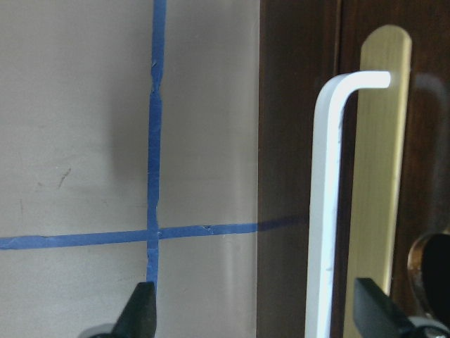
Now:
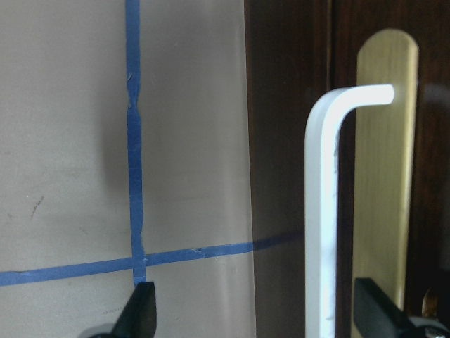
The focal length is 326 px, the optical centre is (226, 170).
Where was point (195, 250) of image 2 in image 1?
[205, 227]
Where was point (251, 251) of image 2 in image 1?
[255, 232]
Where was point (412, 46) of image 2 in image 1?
[406, 39]
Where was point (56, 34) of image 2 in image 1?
[91, 21]
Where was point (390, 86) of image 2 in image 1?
[387, 72]
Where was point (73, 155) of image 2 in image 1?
[99, 132]
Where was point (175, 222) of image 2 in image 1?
[187, 200]
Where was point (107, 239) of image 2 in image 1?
[126, 212]
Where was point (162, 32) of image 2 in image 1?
[185, 24]
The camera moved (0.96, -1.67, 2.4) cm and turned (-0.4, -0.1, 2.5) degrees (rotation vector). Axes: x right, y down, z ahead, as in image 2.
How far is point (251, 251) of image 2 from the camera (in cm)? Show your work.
Match in image 1: (255, 232)
Lens distortion: small
Without the rotation = (255, 232) rotated by (0.4, 0.1, -2.5) degrees = (258, 228)
Parallax in y = 228 - 251 = -23 px
Pixels from centre = 228 - 170 = 58 px
Depth = (focal length * move down - pixels from centre * move ahead) / parallax = (326 * (-1.67) - 58 * 2.4) / (-23) = (-544.42 - 139.2) / (-23) = -683.62 / (-23) = 29.7 cm
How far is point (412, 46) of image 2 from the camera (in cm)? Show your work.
Match in image 1: (406, 39)
Lens distortion: small
Without the rotation = (406, 39) rotated by (0.4, 0.1, -2.5) degrees = (401, 28)
Parallax in y = 28 - 46 = -18 px
Pixels from centre = 28 - 170 = -142 px
Depth = (focal length * move down - pixels from centre * move ahead) / parallax = (326 * (-1.67) - (-142) * 2.4) / (-18) = (-544.42 - (-340.8)) / (-18) = -203.62 / (-18) = 11.3 cm
